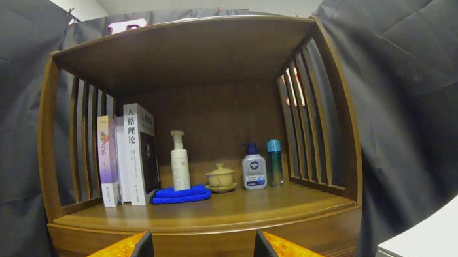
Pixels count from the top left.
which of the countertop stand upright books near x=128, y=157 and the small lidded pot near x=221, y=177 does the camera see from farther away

small lidded pot

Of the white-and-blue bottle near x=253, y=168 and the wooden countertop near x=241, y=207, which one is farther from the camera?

white-and-blue bottle

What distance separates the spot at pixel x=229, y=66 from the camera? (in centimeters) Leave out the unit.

55.8

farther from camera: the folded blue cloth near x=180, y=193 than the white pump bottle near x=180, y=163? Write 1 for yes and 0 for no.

0

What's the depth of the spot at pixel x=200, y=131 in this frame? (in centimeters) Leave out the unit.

65.7

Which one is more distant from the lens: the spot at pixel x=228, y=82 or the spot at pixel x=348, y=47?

spot at pixel x=348, y=47

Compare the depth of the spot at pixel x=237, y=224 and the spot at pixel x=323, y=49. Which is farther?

spot at pixel x=323, y=49

